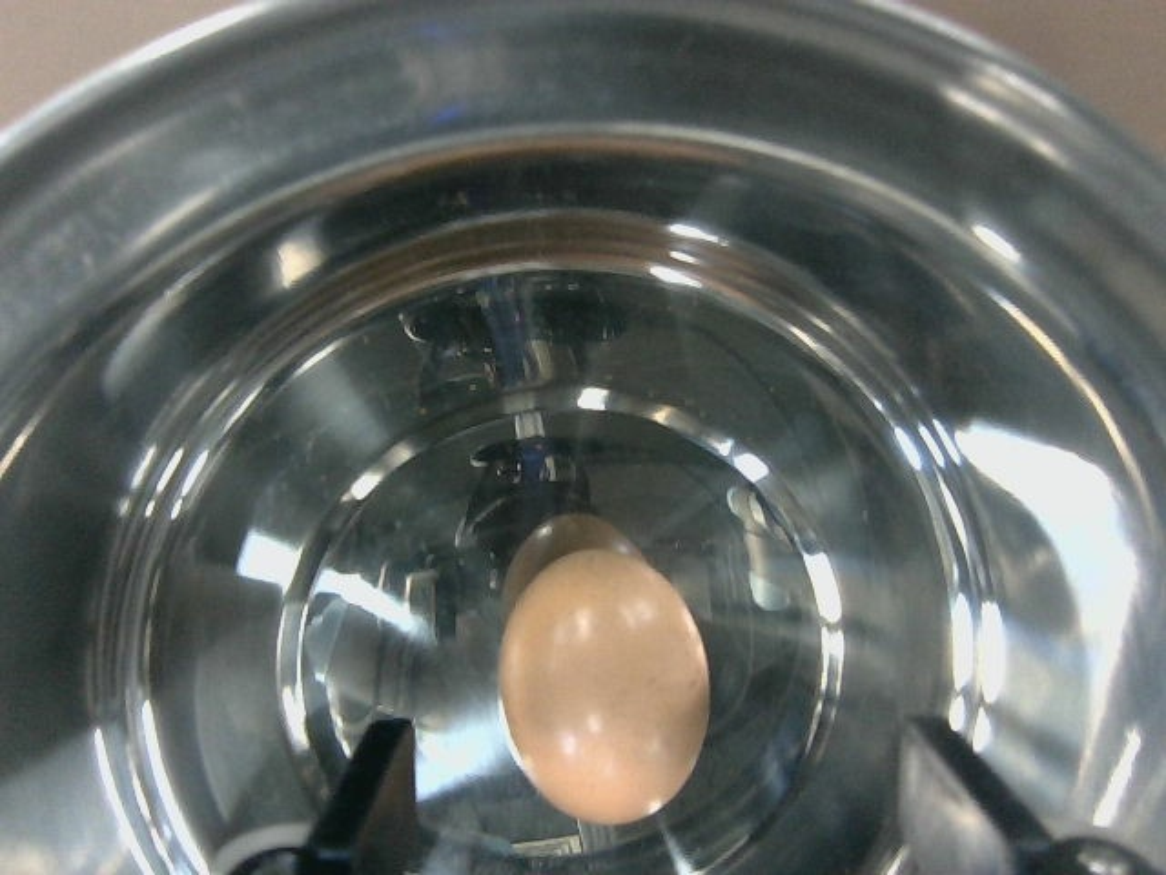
**Question:** Width of the egg at (602, 680) please. Measure in cm. Just the number.
**Answer:** 4.1

**Question:** Report the depth value at the egg at (602, 680). Measure in cm. Just the number.
**Answer:** 16.0

